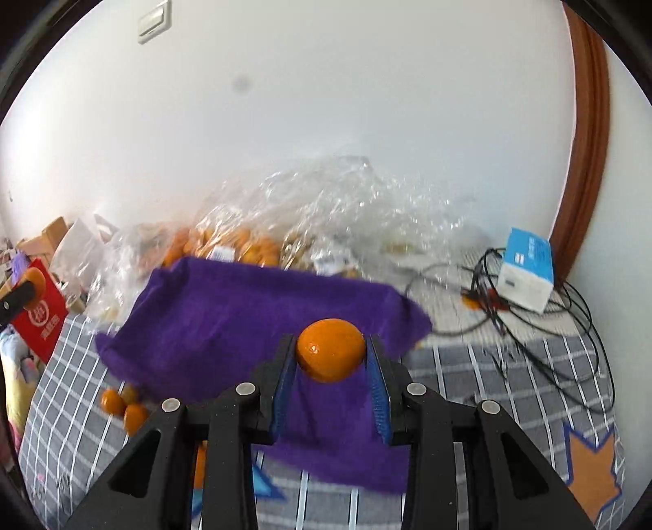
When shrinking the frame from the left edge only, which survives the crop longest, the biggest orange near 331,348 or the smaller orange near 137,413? The biggest orange
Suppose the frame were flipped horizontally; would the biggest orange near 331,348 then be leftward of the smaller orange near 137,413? Yes
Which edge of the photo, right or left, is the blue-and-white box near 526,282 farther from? Left
